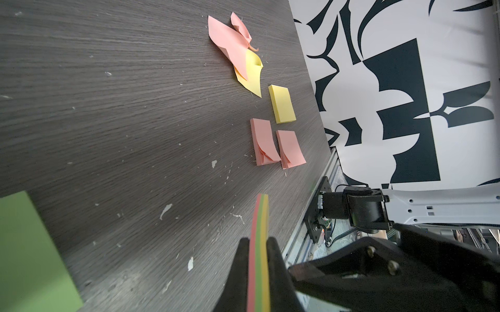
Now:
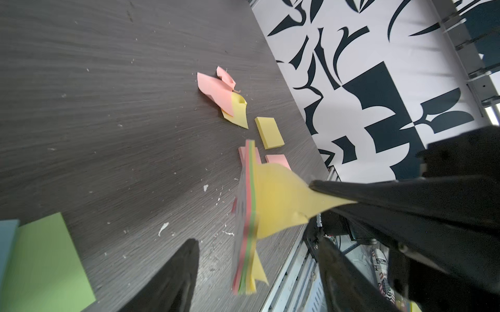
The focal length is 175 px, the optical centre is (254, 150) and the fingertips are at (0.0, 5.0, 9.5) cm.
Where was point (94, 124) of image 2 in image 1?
[70, 67]
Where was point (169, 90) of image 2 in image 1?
[174, 33]
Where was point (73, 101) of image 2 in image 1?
[34, 25]
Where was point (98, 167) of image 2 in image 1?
[80, 129]
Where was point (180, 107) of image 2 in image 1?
[186, 59]
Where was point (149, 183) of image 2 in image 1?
[149, 155]
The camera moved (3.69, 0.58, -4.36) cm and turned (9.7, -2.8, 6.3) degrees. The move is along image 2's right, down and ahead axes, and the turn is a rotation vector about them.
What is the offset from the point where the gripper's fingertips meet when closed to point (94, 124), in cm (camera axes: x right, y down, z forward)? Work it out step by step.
In image 1: (70, 67)
Lens distortion: small
Corrected for the turn = (70, 67) rotated by (-9.7, 2.8, -6.3) degrees = (90, 122)
Disparity in x = 90 - 94 = -4 px, too small to triangulate
Estimated depth ≈ 19.1 cm
Right of the camera ≈ -17.6 cm
Down from the camera ≈ -2.6 cm
From the fingertips = (right, down, depth) - fingertips = (-17.6, -2.6, 19.1) - (0.0, 5.0, 9.5) = (-17.6, -7.6, 9.6) cm
Between the fingers? no
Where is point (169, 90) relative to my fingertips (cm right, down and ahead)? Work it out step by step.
In image 1: (174, 33)
Lens distortion: small
Corrected for the turn = (174, 33) rotated by (-9.7, 2.8, -6.3) degrees = (181, 81)
Disparity in x = 181 - 169 = 12 px
Pixels from centre = 181 - 254 = -73 px
Depth = (focal length · move right - pixels from centre · move ahead) / disparity = (175 · 3.69 - (-73) · (-4.36)) / 12 = (645.75 - 318.28) / 12 = 327.47 / 12 = 27.3 cm
Right of the camera ≈ -13.3 cm
Down from the camera ≈ -8.8 cm
From the fingertips = (right, down, depth) - fingertips = (-13.3, -8.8, 27.3) - (0.0, 5.0, 9.5) = (-13.3, -13.8, 17.8) cm
Between the fingers? no
